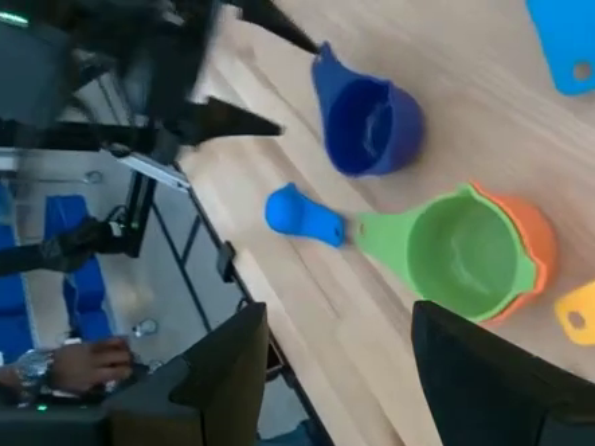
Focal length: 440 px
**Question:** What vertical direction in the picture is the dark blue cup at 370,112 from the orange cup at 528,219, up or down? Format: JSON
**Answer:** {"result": "up"}

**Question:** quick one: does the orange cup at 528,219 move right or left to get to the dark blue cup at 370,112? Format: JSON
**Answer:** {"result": "left"}

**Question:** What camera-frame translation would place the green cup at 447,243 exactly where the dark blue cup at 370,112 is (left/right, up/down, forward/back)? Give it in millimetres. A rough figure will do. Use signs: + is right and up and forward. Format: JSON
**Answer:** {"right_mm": -45, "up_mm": 111, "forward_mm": 59}

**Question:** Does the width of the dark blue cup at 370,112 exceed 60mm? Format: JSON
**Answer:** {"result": true}

